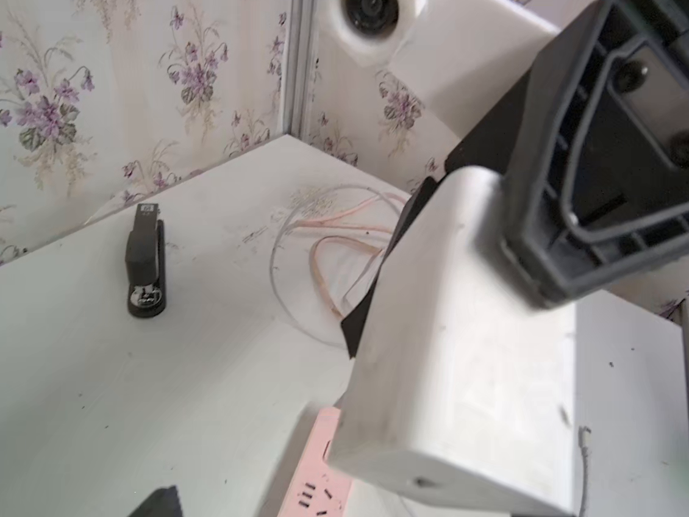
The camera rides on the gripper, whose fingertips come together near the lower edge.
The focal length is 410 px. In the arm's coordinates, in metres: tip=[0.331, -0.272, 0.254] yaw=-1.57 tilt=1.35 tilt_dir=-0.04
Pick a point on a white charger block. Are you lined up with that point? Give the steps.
White charger block: at (457, 430)
Spot straight below the gripper: (351, 506)
Offset right in the picture: about 0.010 m
Offset up in the picture: about -0.006 m (measured parallel to the ground, though from here the point appears above the landing spot)
Picture right, in the arm's axes = (cos(yaw), sin(yaw)) = (cos(-1.57), sin(-1.57)) = (0.001, -1.000)
Picture up, in the arm's axes = (-sin(yaw), cos(yaw)) = (1.000, 0.001)
Move = offset right * picture right + offset up * picture up = 0.010 * (0.001, -1.000) + (-0.006) * (1.000, 0.001) = (-0.006, -0.010) m
Target = tip + move = (0.331, -0.272) + (-0.006, -0.010) = (0.325, -0.282) m
Length of the move = sqrt((-0.006)^2 + (-0.010)^2) = 0.012 m
Lined up (within 0.02 m)? 0.012 < 0.02, so yes
